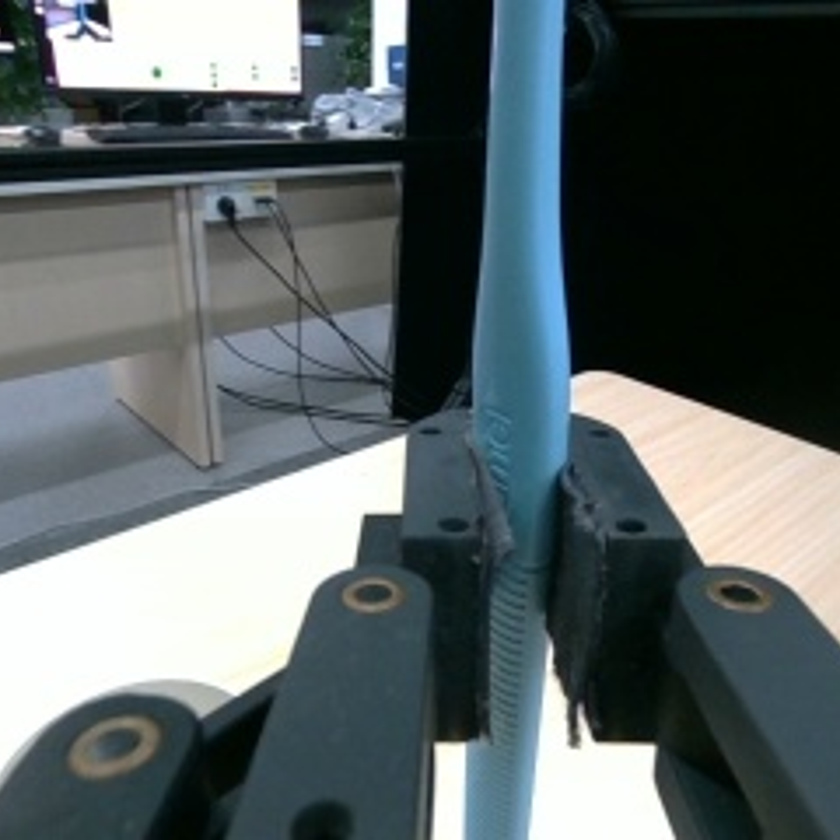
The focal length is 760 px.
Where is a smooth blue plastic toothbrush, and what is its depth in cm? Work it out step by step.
Position in the image: (523, 369)
Edge pixels: (472, 419), (567, 420)
Apparent span = sqrt((567 - 472)^2 + (420 - 419)^2) = 95 px
Real span ≈ 1.1 cm
Distance = focal length * real span / apparent span = 760 * 1.1 / 95 = 8.8 cm
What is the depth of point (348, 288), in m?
1.937
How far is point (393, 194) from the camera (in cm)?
191.0
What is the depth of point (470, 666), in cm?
8.2
